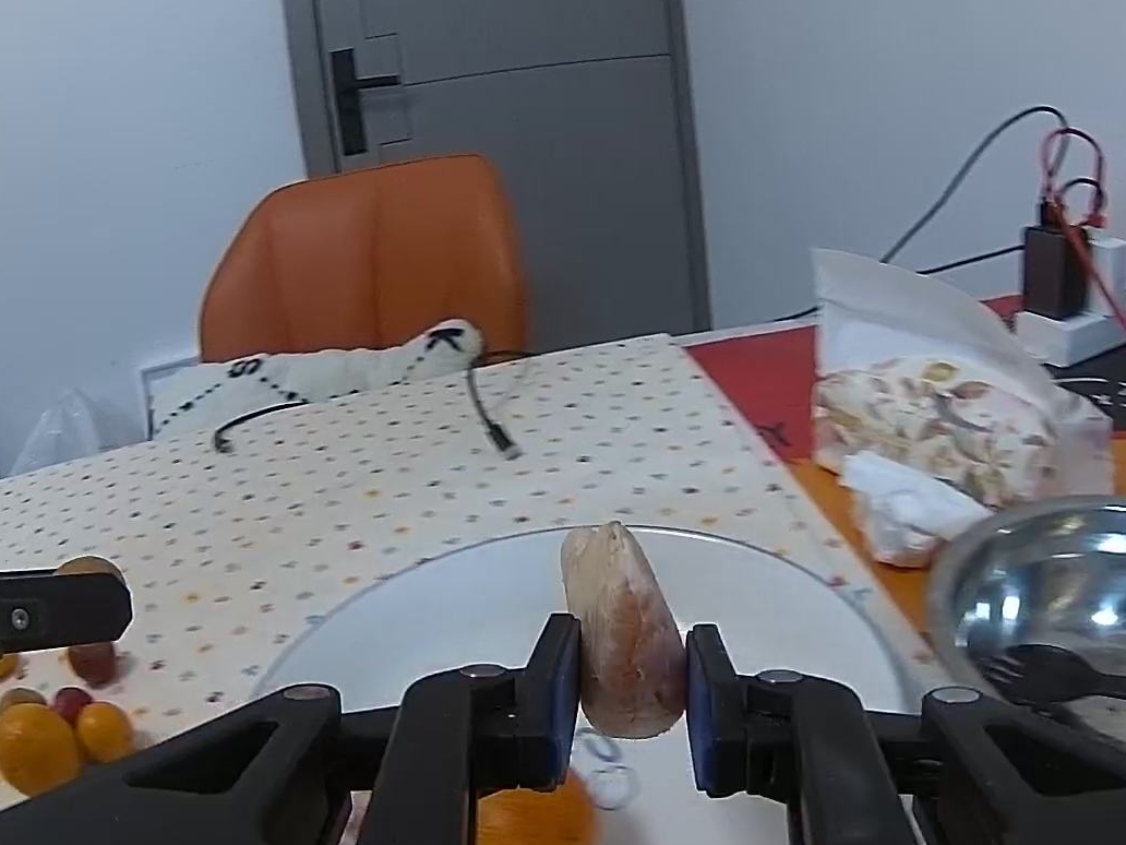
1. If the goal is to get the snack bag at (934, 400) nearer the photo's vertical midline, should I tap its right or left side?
right
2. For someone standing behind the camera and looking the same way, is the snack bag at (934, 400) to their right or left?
right
